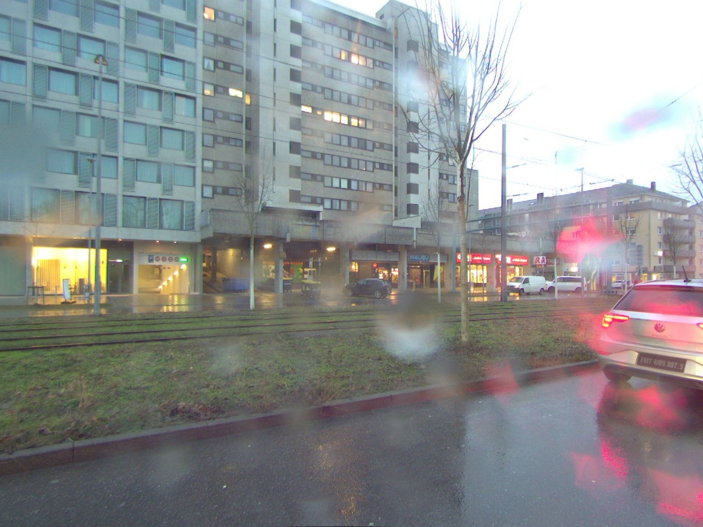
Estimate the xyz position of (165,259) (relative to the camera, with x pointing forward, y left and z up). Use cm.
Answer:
(3677, 1603, 34)

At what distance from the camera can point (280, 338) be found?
326 inches

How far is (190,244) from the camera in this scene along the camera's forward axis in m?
37.4

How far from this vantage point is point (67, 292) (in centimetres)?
2691

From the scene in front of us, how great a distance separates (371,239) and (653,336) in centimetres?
3863

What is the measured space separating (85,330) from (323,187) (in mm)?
47684

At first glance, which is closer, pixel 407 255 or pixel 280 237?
pixel 280 237

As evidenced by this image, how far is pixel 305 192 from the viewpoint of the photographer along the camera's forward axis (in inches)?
2141

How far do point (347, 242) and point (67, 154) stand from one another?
2190 centimetres

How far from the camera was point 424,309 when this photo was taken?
50.2 ft

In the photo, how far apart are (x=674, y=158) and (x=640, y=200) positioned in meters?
81.1

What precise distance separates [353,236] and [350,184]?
17.4 metres

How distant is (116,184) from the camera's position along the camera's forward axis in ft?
107

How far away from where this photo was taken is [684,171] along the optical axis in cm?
1320

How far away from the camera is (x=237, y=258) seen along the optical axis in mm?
50473

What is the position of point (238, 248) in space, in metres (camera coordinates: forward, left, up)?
(50.35, 13.27, 1.67)

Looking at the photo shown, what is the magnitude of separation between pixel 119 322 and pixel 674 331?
11122mm

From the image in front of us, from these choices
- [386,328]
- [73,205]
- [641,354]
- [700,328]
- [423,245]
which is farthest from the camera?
[423,245]

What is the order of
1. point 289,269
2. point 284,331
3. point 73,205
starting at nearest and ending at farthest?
point 284,331
point 73,205
point 289,269

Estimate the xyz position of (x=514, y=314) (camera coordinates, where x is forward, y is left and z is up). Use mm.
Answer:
(13544, -5041, -1522)

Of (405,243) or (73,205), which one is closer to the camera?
(73,205)

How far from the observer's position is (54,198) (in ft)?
101

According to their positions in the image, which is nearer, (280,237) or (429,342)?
(429,342)
